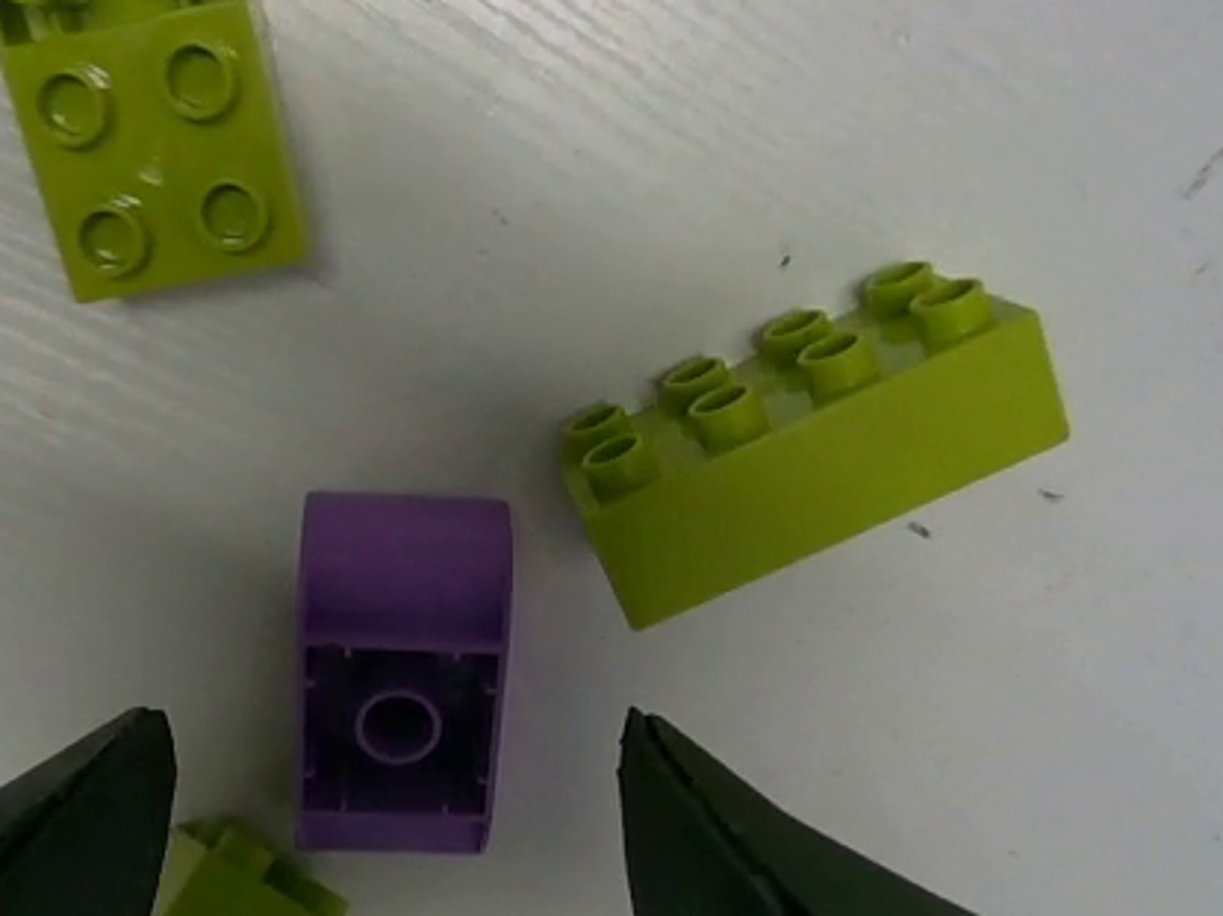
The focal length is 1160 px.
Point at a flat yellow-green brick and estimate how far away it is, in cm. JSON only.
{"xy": [134, 92], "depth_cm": 14.1}
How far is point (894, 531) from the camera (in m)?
0.191
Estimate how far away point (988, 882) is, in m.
0.223
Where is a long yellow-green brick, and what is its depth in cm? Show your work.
Location: (817, 463)
Opposite edges: (587, 528), (1041, 325)
Size in the image = sqrt((1041 - 587)^2 + (528 - 325)^2) = 497 px
True size: about 6.3 cm
Distance from the camera = focal length * true size / size in the image = 1160 * 6.3 / 497 = 14.7 cm
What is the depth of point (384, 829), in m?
0.187
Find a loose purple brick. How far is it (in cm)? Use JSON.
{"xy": [402, 673], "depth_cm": 17.6}
